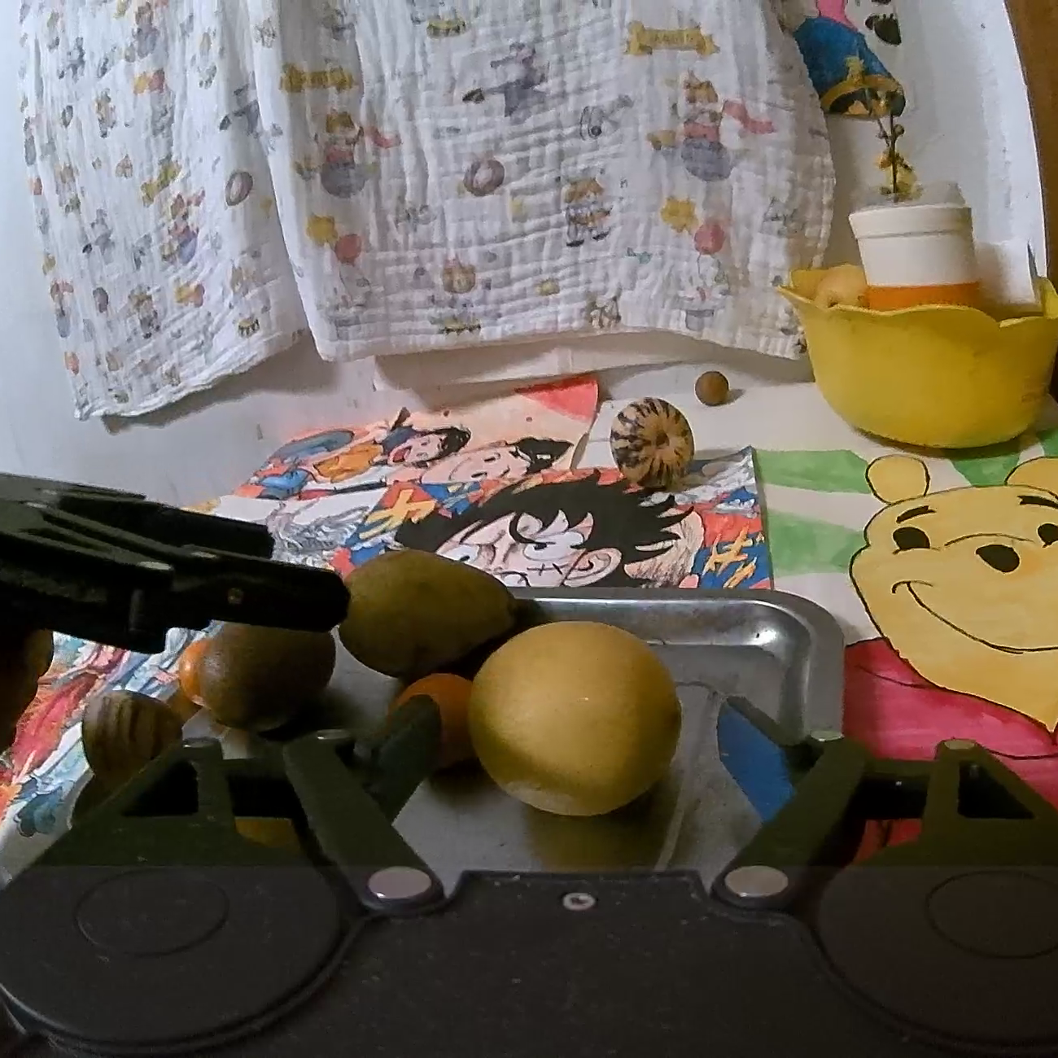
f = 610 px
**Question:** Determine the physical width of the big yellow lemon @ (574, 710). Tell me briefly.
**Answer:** Best guess: 5.6 centimetres.

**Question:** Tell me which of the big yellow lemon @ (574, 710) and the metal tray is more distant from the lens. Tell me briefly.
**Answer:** The metal tray lies farther out.

